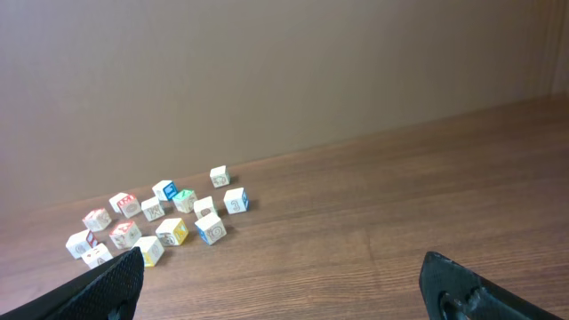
Question: Nudging the pale cube at x=98, y=256 so it sits further from the image's vertical centre line means moving it which way, right or left?
Answer: left

Question: With x increasing rightward, is the step dx from the yellow-sided cube at x=172, y=231 to the image centre positive?
Answer: yes

Question: If the gripper slid straight sideways into the yellow-sided cube at x=172, y=231, which side of the yellow-sided cube at x=172, y=231, as the camera sees it, would not take the hit, left or right?
Answer: left

